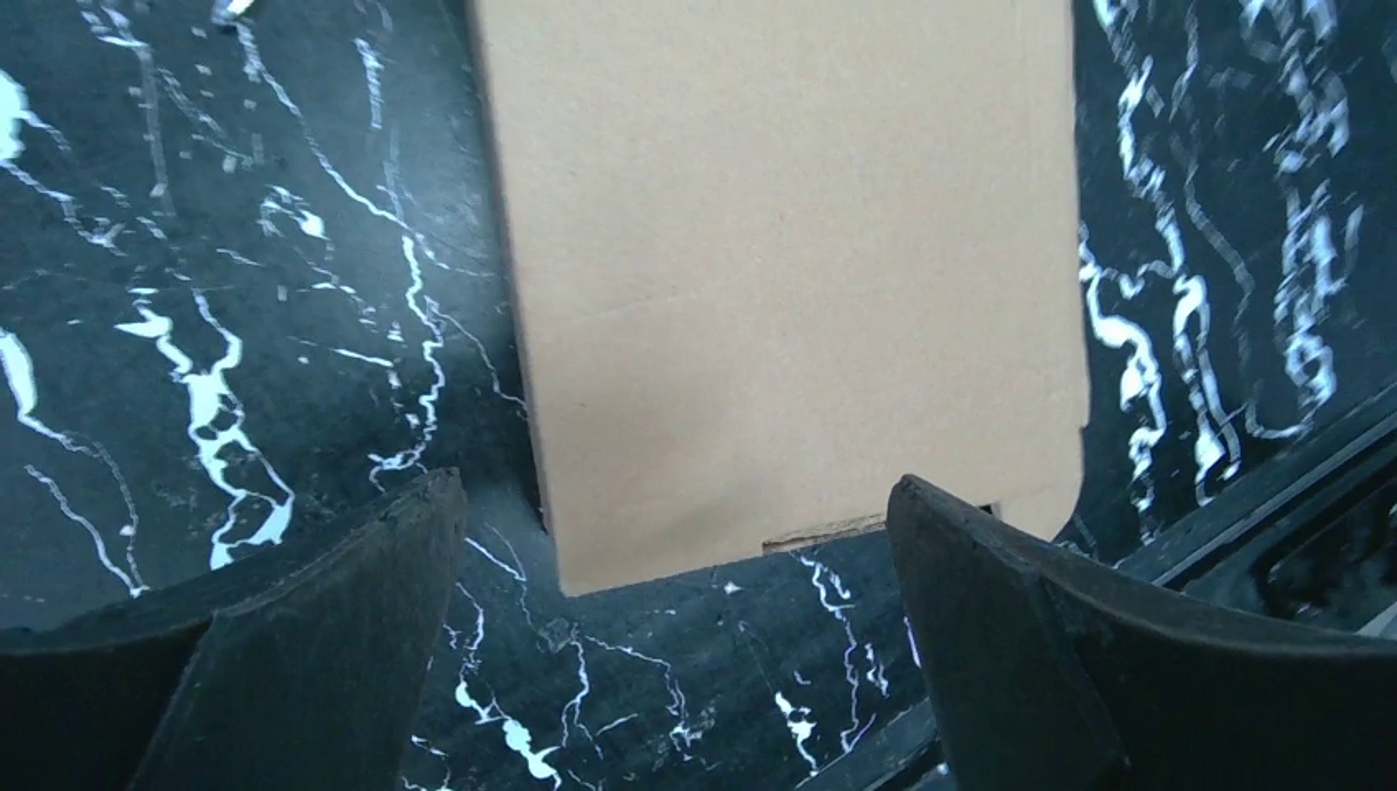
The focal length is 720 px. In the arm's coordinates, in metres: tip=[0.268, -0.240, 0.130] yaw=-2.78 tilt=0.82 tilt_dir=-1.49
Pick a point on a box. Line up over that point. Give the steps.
Box: at (788, 165)
Going straight down, the gripper lands at: (624, 448)
Gap right in the picture ≈ 0.048 m
Gap up in the picture ≈ 0.080 m
Picture right, in the arm's axes = (cos(yaw), sin(yaw)) = (cos(-2.78), sin(-2.78)) = (-0.935, -0.354)
Picture up, in the arm's axes = (-sin(yaw), cos(yaw)) = (0.354, -0.935)
Move = gap right * picture right + gap up * picture up = 0.048 * (-0.935, -0.354) + 0.080 * (0.354, -0.935) = (-0.017, -0.092) m
New position = tip + move = (0.268, -0.240) + (-0.017, -0.092) = (0.251, -0.332) m
Length of the move = sqrt((-0.017)^2 + (-0.092)^2) = 0.094 m
Lined up to begin with (within 0.02 m)? 0.094 >= 0.02, so no
